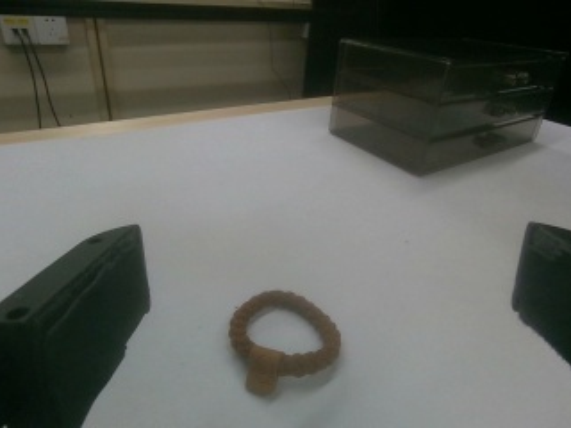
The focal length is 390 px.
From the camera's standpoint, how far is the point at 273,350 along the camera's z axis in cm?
16.9

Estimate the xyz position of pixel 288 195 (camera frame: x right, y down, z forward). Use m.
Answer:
(0.002, -0.015, 0.313)

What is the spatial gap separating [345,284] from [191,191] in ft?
0.48

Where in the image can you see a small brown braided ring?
(284, 341)

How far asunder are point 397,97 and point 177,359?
0.981 ft

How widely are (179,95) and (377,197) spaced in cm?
136.6

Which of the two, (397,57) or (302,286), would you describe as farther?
(397,57)

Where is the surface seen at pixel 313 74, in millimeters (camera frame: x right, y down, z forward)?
(97, -490, 1348)

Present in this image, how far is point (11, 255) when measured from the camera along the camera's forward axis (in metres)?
0.22

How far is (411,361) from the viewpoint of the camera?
0.18 metres

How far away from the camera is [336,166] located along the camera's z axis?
1.209ft

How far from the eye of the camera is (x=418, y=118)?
1.140 ft

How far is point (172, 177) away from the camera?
1.057 ft

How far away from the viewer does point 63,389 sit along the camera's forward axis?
0.06 meters

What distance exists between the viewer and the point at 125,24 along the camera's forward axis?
1291 mm

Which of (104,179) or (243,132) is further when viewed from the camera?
(243,132)

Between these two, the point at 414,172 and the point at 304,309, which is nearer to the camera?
the point at 304,309

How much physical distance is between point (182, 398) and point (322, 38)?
127.7cm
